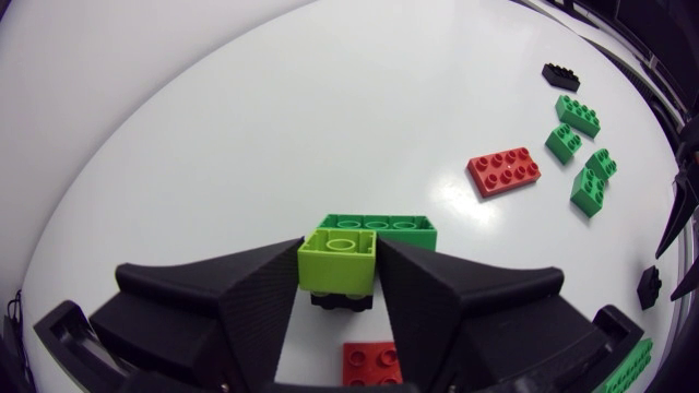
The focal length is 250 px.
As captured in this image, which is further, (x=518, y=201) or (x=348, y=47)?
(x=348, y=47)

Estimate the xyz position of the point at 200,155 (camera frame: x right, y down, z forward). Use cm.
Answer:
(-13.8, -2.3, 22.2)

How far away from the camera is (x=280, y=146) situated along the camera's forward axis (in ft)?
0.701

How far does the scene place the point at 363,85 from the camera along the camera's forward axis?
25.1cm

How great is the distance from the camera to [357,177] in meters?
0.186

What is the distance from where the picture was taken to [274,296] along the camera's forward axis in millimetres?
68

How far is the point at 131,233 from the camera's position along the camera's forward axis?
7.07 inches

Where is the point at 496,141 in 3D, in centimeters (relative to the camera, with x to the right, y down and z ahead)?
(14.4, -3.3, 19.0)

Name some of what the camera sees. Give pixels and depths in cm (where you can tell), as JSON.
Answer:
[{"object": "black brick", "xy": [341, 300], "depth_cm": 11.5}, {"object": "red brick", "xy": [371, 361], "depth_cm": 9.8}, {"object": "green brick", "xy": [376, 228]}, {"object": "lime brick", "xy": [335, 245], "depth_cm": 11.3}]

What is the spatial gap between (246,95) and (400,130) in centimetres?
18.3

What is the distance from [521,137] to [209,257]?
0.960 feet

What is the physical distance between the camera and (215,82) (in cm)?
30.5

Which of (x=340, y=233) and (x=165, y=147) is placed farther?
(x=165, y=147)

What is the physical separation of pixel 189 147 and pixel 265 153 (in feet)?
0.325

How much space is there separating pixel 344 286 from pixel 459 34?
404mm

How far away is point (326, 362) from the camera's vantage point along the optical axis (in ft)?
0.379

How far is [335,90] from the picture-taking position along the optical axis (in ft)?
0.823

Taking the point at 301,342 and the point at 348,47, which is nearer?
the point at 301,342
